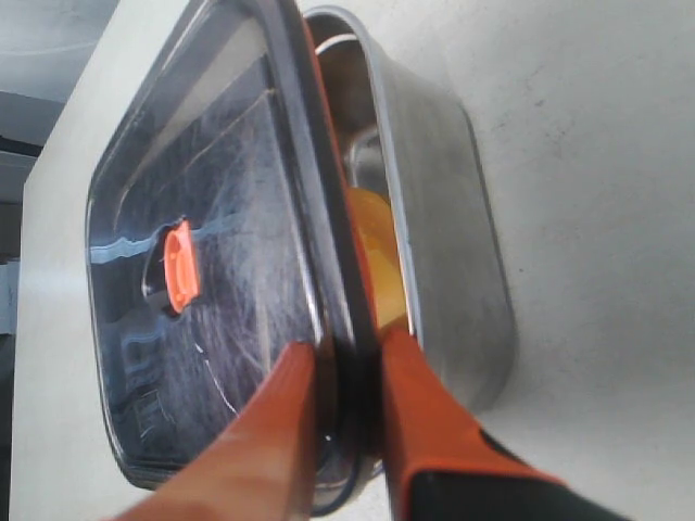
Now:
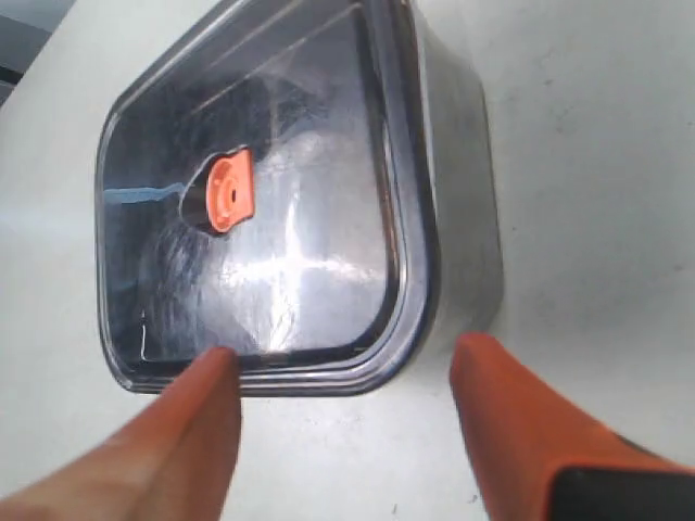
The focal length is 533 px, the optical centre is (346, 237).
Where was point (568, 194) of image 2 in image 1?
[576, 228]
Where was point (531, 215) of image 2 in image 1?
[538, 254]
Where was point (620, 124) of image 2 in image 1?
[625, 143]
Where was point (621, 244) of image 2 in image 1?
[645, 283]
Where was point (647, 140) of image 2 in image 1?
[659, 159]
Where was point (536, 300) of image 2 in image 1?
[556, 353]
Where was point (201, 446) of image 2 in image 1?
on the gripper
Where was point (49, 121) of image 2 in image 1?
[66, 189]
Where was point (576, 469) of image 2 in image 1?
on the gripper
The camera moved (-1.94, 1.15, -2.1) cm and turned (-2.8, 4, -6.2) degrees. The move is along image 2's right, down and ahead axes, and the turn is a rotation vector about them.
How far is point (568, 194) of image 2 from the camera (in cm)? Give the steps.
Same point in image 1: (576, 228)
Lens distortion: small
Corrected for the turn = (576, 228) rotated by (2.8, -4, 6.2) degrees = (534, 225)
Parallax in x = 534 - 568 = -34 px
Pixels from centre = 534 - 346 = 188 px
Depth = (focal length * move right - pixels from centre * move ahead) / parallax = (533 * (-1.94) - 188 * (-2.1)) / (-34) = (-1034.02 - (-394.8)) / (-34) = -639.22 / (-34) = 18.8 cm
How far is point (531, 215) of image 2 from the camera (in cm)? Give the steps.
Same point in image 1: (538, 254)
Lens distortion: small
Corrected for the turn = (538, 254) rotated by (2.8, -4, 6.2) degrees = (495, 246)
Parallax in x = 495 - 531 = -36 px
Pixels from centre = 495 - 346 = 149 px
Depth = (focal length * move right - pixels from centre * move ahead) / parallax = (533 * (-1.94) - 149 * (-2.1)) / (-36) = (-1034.02 - (-312.9)) / (-36) = -721.12 / (-36) = 20.0 cm
